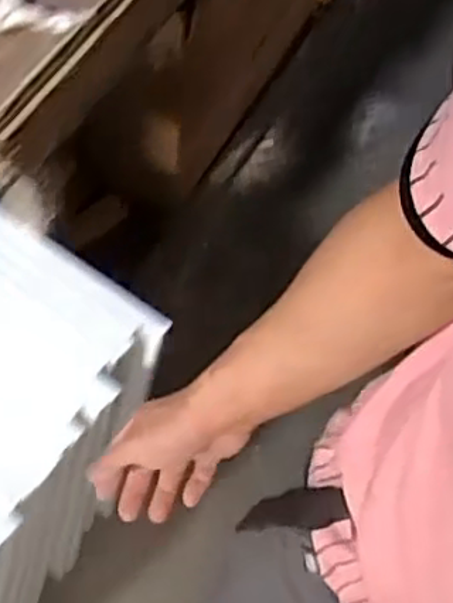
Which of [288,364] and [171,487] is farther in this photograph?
[171,487]

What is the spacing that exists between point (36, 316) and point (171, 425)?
0.327m

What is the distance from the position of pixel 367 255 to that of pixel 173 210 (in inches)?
46.79

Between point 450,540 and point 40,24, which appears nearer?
point 450,540

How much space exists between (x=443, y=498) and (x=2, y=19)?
50.3cm

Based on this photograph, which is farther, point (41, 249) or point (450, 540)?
point (41, 249)

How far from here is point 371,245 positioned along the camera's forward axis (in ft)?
1.837

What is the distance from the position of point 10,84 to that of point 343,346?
1.137ft

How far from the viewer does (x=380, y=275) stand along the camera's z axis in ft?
1.844

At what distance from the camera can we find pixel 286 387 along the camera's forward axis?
0.619 metres

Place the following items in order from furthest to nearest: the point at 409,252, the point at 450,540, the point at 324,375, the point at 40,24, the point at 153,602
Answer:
the point at 153,602 > the point at 40,24 > the point at 324,375 > the point at 409,252 > the point at 450,540

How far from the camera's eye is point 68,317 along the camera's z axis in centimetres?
92.4

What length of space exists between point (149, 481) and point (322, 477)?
148mm

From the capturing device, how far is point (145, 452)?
672 mm

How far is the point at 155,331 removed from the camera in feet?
2.942

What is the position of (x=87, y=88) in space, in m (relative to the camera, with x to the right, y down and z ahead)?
(-0.134, -0.205, 0.800)

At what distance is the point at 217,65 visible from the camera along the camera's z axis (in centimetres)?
141.9

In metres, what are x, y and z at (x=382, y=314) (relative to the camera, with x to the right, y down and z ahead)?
(0.100, 0.008, 0.569)

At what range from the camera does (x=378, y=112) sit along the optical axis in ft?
6.303

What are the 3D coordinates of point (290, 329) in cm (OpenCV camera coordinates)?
(4.4, 1.9, 61.1)

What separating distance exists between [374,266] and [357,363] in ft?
0.233

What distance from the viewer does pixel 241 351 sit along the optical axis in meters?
0.634

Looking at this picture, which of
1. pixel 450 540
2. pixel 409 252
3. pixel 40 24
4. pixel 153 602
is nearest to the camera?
pixel 450 540
